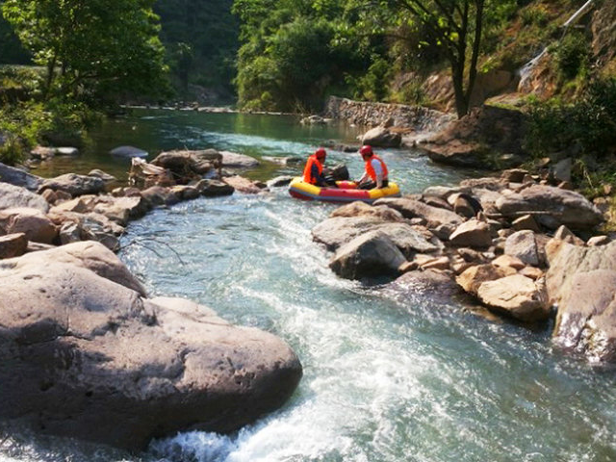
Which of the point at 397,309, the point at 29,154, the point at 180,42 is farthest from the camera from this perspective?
the point at 180,42

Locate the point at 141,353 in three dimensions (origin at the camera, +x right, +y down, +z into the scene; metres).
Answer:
(-1.22, 0.90, 4.43)

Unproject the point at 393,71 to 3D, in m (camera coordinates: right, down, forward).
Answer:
(4.68, -8.75, 33.32)

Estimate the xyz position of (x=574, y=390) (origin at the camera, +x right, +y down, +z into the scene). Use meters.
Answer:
(2.34, 1.40, 5.35)

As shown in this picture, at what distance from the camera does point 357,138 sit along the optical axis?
24.4 metres

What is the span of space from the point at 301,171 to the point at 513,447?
39.5 ft

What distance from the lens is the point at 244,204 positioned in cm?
1185

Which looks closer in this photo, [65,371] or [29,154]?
[65,371]

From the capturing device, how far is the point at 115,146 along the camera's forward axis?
733 inches

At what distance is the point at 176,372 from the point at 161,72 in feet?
55.8

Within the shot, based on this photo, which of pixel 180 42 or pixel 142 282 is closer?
pixel 142 282

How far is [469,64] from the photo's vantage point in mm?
26714

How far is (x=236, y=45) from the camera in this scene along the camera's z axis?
6750cm

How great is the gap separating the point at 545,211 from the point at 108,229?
672cm

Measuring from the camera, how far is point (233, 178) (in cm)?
1383

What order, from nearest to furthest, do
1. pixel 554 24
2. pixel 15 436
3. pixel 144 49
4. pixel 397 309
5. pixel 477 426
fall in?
1. pixel 15 436
2. pixel 477 426
3. pixel 397 309
4. pixel 144 49
5. pixel 554 24

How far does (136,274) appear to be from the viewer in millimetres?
7600

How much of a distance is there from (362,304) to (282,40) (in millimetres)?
34643

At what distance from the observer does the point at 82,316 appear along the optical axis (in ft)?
14.7

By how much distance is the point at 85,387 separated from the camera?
412 centimetres

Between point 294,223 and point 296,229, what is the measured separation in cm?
41

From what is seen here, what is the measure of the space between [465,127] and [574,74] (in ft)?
15.0

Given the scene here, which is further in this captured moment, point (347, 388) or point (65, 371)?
point (347, 388)
